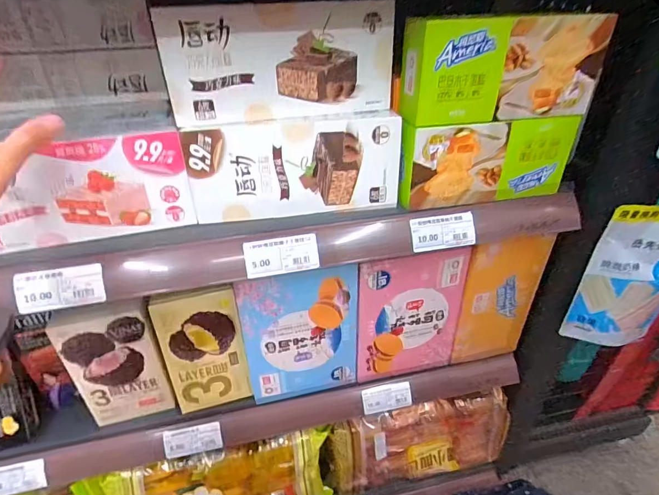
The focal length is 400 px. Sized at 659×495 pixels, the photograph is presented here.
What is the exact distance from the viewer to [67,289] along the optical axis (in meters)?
0.385

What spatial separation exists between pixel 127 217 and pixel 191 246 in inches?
4.04

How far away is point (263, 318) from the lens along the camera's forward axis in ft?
1.646

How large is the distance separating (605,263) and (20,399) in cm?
78.9

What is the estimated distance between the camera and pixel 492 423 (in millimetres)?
688

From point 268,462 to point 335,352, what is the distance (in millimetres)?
211

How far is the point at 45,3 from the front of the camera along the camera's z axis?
425 millimetres

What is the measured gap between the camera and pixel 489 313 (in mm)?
581

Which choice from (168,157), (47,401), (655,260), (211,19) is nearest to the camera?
(211,19)

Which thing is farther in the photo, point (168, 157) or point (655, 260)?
point (655, 260)

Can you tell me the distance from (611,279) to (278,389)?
1.541 ft

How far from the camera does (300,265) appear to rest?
42.6cm

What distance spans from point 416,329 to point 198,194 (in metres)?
0.349

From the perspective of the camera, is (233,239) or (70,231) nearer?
(70,231)

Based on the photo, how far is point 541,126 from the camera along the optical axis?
42.6cm

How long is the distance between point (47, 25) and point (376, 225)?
1.407 feet

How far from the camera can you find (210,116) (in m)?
0.399

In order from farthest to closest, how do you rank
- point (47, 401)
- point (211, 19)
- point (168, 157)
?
point (47, 401) > point (168, 157) > point (211, 19)

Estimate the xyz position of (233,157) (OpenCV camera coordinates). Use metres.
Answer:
(-0.099, -0.092, 0.408)

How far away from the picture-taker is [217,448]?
0.573 metres

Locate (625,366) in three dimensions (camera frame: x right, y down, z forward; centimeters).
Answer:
(49.2, 19.8, 65.9)

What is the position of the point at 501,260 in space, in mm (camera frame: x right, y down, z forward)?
(228, 17, 524)
